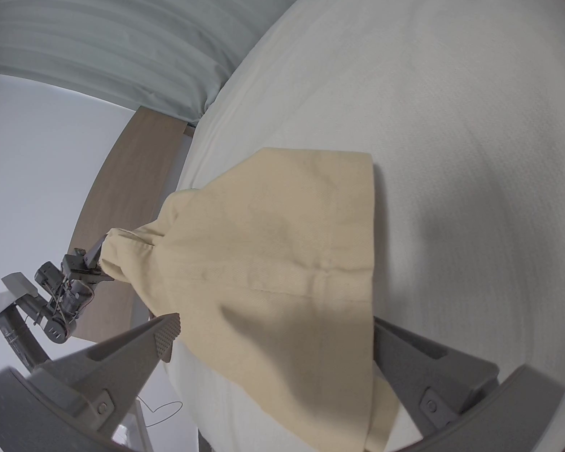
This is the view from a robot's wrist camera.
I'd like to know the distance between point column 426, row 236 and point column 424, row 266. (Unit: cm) 1.6
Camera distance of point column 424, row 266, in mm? 85
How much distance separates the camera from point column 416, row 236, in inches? 3.7
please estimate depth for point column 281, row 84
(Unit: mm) 283
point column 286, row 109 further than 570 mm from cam nope
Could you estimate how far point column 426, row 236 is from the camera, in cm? 8.8
